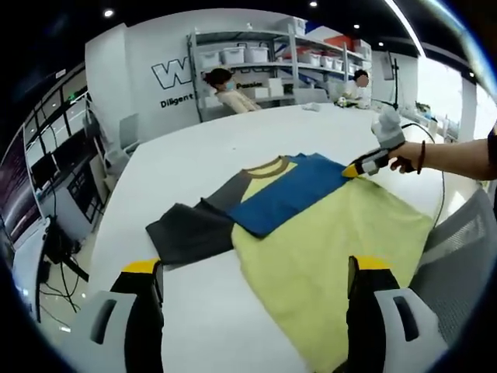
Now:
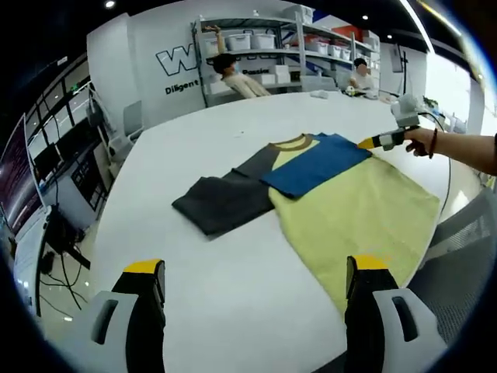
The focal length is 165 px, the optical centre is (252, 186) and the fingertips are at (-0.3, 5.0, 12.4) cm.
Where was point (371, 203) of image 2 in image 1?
[350, 234]
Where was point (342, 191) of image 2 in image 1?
[317, 223]
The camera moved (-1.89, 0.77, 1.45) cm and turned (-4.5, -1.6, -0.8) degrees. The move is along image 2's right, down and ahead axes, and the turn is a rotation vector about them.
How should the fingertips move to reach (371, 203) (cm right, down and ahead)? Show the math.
Match in image 1: (350, 234)
Lens distortion: too large to triangulate
Depth by eye ≈ 24.6 cm
Right of the camera ≈ 22.1 cm
Down from the camera ≈ 3.2 cm
Offset = (right, down, depth) - fingertips = (22.1, 3.2, 24.6) - (-0.3, 5.0, 12.4) = (22.4, -1.8, 12.2) cm
Between the fingers? no
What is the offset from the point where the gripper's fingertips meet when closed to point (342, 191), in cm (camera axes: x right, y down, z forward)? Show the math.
Match in image 1: (317, 223)
Lens distortion: too large to triangulate
Depth by eye ≈ 28.0 cm
Right of the camera ≈ 17.0 cm
Down from the camera ≈ 0.9 cm
Offset = (right, down, depth) - fingertips = (17.0, 0.9, 28.0) - (-0.3, 5.0, 12.4) = (17.3, -4.1, 15.6) cm
Between the fingers? no
